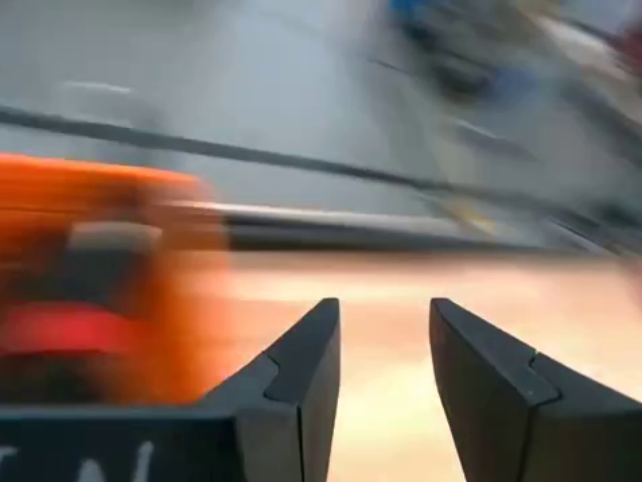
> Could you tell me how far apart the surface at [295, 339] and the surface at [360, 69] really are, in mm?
2683 mm
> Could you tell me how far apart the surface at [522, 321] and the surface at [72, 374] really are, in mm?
347 mm
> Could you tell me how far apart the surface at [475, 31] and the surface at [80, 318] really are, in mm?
3113 mm
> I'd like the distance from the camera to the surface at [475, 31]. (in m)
2.740 m
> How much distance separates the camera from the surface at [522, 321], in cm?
37.6 cm
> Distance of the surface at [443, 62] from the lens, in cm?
298.6 cm
